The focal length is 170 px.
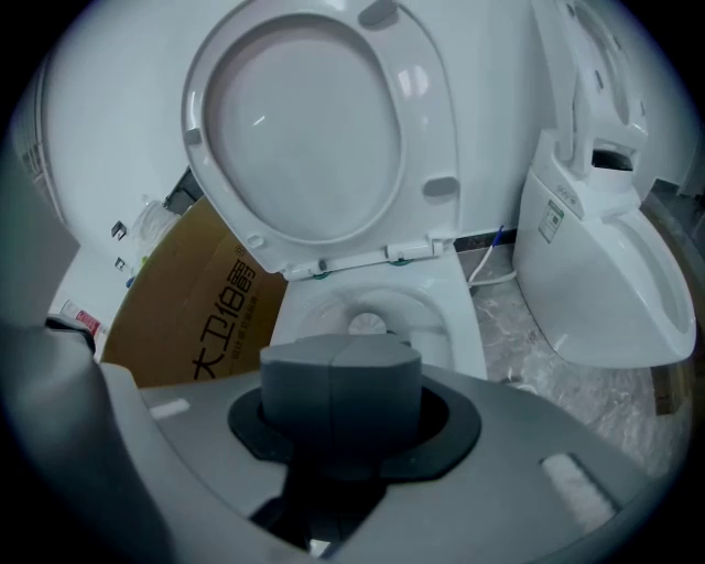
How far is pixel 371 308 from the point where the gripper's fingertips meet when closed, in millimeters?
253

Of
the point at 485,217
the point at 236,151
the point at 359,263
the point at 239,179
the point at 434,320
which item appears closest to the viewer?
the point at 236,151

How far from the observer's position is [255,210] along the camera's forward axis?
0.733 feet

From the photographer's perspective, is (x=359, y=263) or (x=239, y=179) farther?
(x=359, y=263)

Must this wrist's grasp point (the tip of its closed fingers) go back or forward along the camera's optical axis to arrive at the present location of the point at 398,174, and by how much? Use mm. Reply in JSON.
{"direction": "forward", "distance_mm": 61}

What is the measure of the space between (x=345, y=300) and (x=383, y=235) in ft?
0.553

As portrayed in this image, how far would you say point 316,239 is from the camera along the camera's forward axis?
0.260 m

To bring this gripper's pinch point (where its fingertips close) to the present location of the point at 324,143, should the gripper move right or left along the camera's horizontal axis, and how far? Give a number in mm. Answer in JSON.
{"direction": "left", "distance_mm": 29}

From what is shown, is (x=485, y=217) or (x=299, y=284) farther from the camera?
(x=485, y=217)

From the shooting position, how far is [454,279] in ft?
0.767

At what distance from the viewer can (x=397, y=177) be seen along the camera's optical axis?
17.1 centimetres

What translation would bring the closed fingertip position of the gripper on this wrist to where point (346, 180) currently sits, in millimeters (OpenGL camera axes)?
(-4, 178, -85)

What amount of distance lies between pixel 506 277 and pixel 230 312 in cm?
89.5

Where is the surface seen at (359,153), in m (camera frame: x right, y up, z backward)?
(0.005, 0.145, -0.165)

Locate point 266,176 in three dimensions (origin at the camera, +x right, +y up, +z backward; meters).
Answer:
(-0.123, 0.142, -0.194)

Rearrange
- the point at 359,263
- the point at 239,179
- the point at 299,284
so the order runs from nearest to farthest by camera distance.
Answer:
1. the point at 239,179
2. the point at 359,263
3. the point at 299,284

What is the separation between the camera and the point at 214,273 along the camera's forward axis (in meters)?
0.352

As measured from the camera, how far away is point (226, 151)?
161 mm

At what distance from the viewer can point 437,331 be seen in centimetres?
24.9

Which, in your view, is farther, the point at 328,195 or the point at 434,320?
the point at 434,320

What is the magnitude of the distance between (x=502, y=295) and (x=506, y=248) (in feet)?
0.816

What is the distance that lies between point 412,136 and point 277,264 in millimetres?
298

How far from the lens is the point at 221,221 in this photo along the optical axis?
1.249ft

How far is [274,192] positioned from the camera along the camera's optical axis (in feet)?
0.691

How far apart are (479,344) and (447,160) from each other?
0.722 feet

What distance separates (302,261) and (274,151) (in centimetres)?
18.8

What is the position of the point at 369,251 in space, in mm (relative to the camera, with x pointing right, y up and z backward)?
(25, 47, -279)
